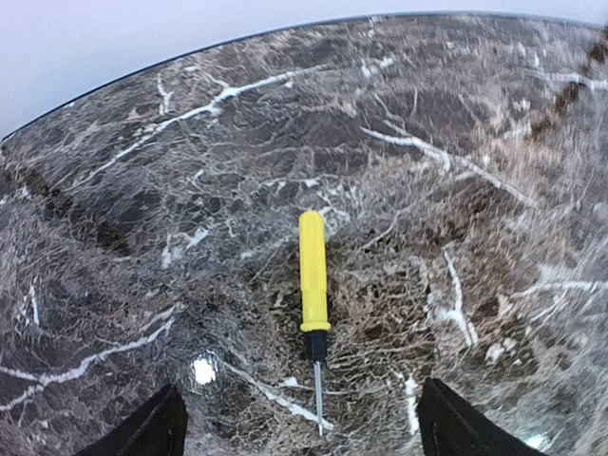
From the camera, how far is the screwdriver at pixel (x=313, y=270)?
20.7 centimeters

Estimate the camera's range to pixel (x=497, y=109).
26.8 centimeters

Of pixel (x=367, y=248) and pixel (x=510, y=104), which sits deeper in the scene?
pixel (x=510, y=104)

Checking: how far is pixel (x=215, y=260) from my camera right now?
23.0 centimeters

